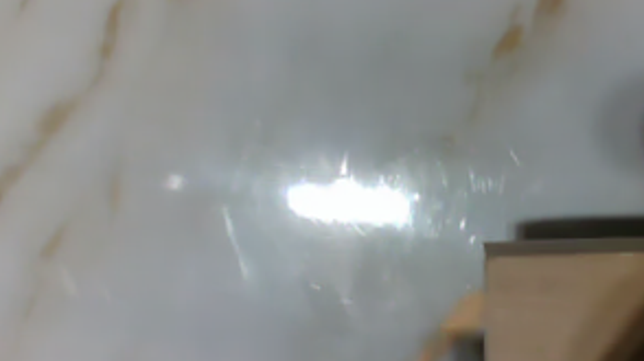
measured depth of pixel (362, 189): 29 cm
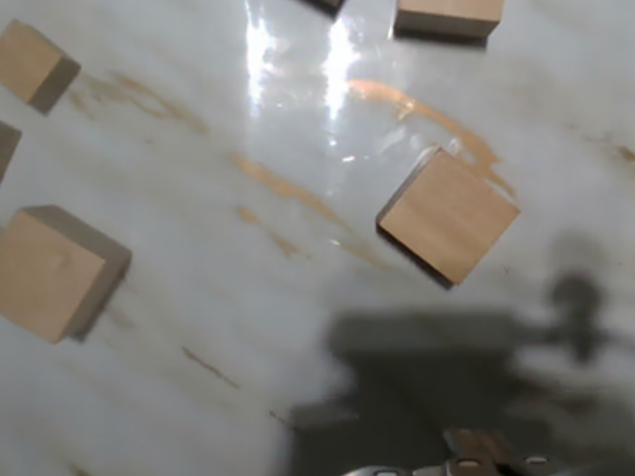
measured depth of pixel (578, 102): 42 cm
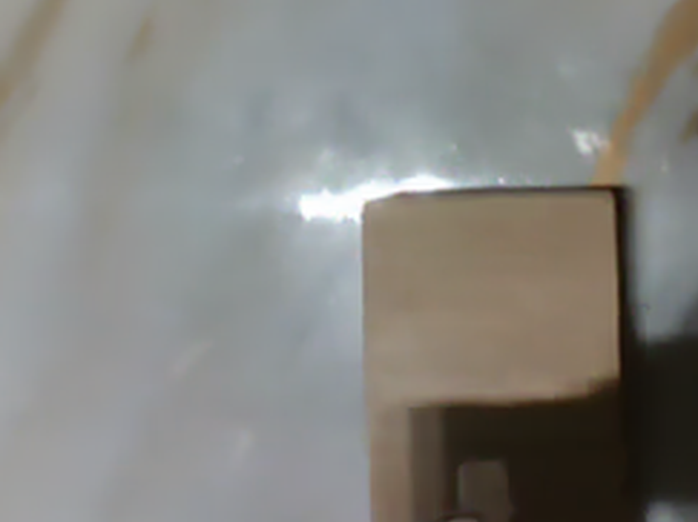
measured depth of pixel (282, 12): 30 cm
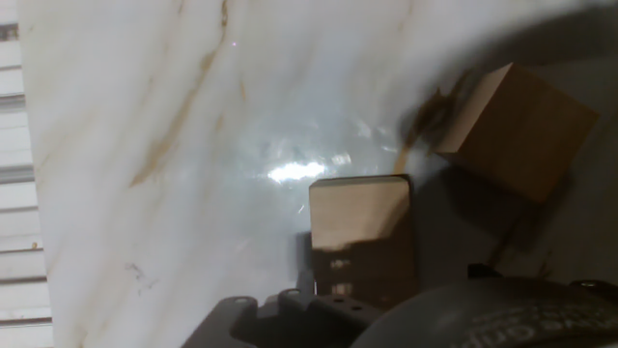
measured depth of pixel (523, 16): 25 cm
